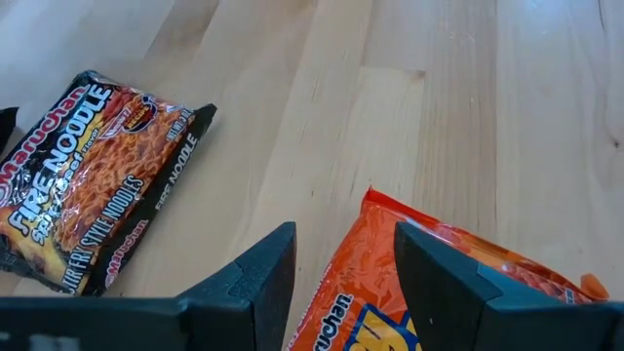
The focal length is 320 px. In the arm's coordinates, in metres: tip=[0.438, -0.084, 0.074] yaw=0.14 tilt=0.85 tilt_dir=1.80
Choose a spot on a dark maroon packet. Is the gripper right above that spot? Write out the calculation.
Dark maroon packet: pixel (83, 185)
Where the gripper would land: (347, 276)
Error right in the image ≈ -0.154 m
Error up in the image ≈ 0.050 m
Image right, in the arm's axes = (cos(yaw), sin(yaw)) = (cos(0.14), sin(0.14)) = (0.990, 0.140)
Image up, in the arm's axes = (-sin(yaw), cos(yaw)) = (-0.140, 0.990)
Move = error right × image right + error up × image up = -0.154 × (0.990, 0.140) + 0.050 × (-0.140, 0.990) = (-0.159, 0.028) m
Target = tip + move = (0.438, -0.084) + (-0.159, 0.028) = (0.279, -0.056) m
Distance to move = √((-0.159)² + 0.028²) = 0.161 m
Lined up (within 0.02 m)? 0.161 ≥ 0.02, so no
